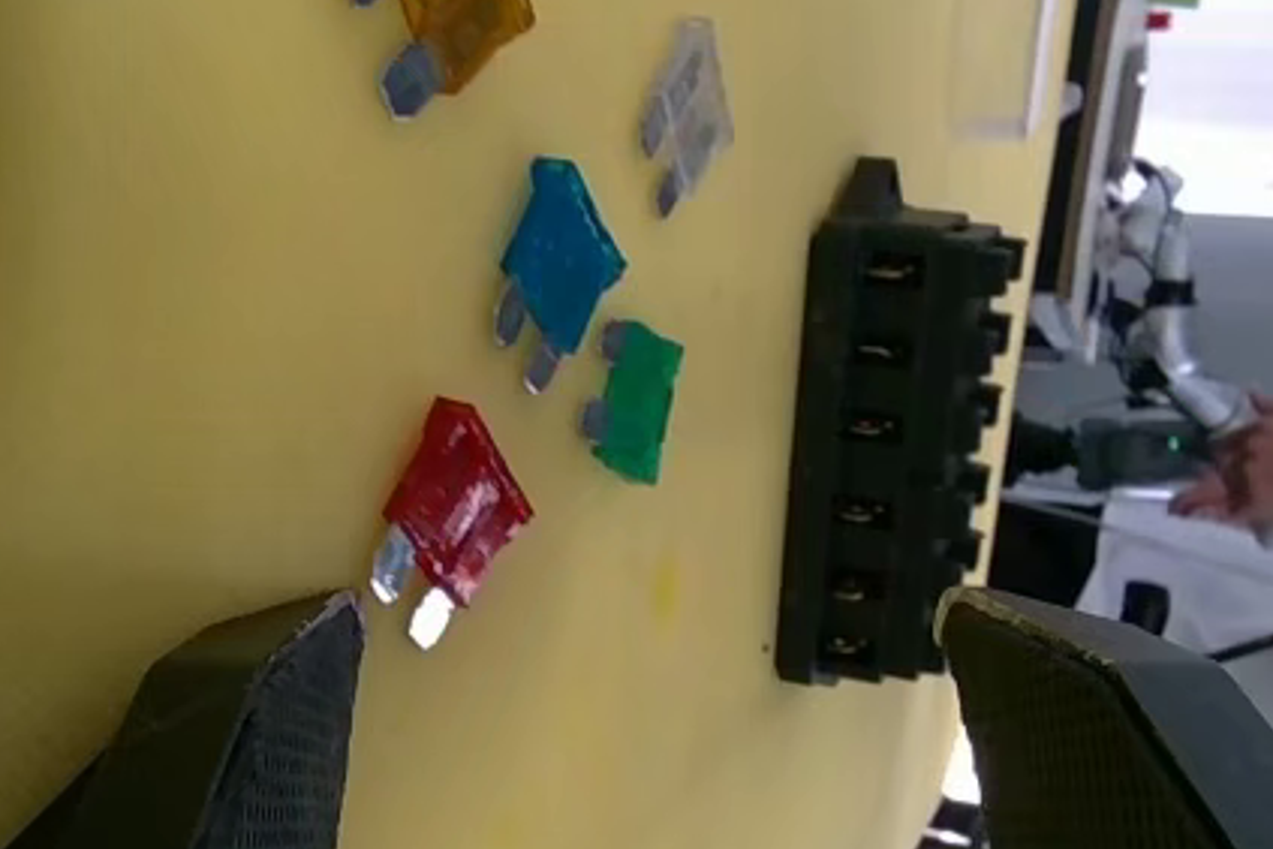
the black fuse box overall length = 3.7 in
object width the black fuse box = 1.4 in
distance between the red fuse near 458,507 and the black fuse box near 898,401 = 5.2 in
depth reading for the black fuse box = 8.8 in
